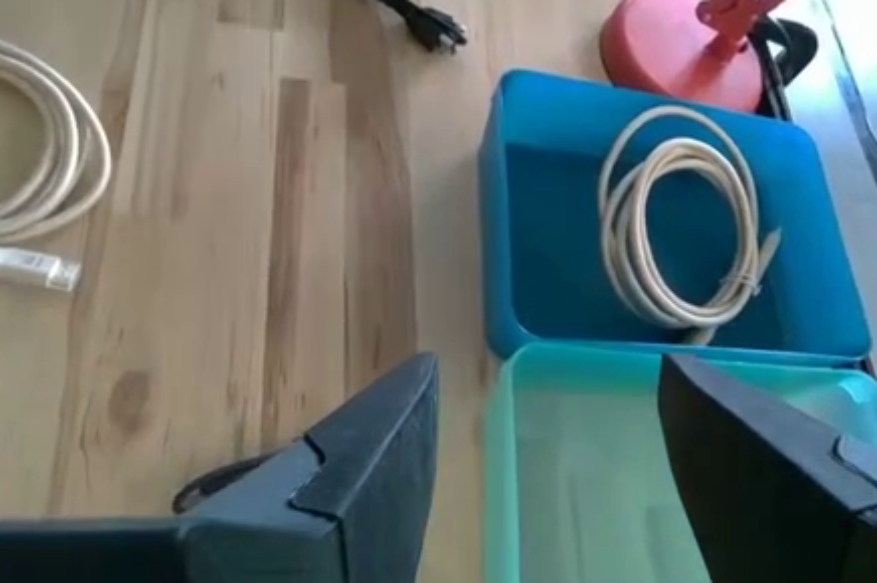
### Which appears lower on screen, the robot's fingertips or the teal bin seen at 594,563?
The teal bin seen at 594,563

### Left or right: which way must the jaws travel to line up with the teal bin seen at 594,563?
Right

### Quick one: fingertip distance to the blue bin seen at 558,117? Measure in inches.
14.8 inches

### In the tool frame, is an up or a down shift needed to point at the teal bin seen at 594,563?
Down

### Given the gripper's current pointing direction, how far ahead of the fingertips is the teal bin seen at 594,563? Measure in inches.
7.7 inches

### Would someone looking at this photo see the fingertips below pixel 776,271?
Yes

